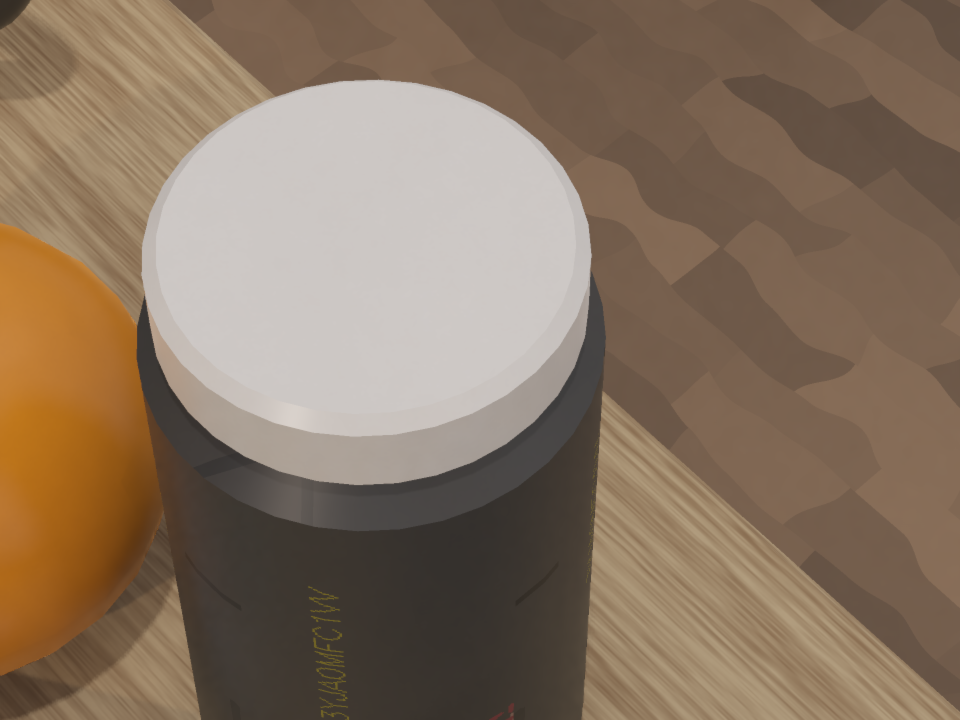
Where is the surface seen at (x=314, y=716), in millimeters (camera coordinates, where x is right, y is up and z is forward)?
(-24, -51, 394)

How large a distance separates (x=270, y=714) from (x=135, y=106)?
172 millimetres

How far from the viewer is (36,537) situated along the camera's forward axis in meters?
0.416

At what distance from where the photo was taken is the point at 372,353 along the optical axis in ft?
1.120

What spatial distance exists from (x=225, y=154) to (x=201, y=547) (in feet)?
0.178

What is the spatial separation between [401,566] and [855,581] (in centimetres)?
120.8

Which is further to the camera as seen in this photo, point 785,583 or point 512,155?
point 785,583

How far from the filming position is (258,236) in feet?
1.155

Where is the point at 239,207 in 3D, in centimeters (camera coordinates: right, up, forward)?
(-3.1, 2.0, 35.5)

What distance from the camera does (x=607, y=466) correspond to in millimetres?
485

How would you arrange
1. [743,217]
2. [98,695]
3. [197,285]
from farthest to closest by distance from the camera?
1. [743,217]
2. [98,695]
3. [197,285]

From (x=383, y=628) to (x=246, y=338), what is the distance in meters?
0.051

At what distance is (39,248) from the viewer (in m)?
0.437

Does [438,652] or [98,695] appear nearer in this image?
[438,652]

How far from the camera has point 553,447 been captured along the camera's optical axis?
1.170 ft

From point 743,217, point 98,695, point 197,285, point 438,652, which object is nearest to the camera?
point 197,285

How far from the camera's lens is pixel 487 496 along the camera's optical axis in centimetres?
35.2

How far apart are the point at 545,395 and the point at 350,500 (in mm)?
28

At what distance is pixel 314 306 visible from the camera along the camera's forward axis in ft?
1.134

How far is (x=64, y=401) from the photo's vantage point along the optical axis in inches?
16.46

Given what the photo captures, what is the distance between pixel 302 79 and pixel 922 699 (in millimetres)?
1335

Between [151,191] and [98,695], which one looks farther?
[151,191]

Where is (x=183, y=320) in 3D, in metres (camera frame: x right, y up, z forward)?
(-0.037, 0.005, 0.344)
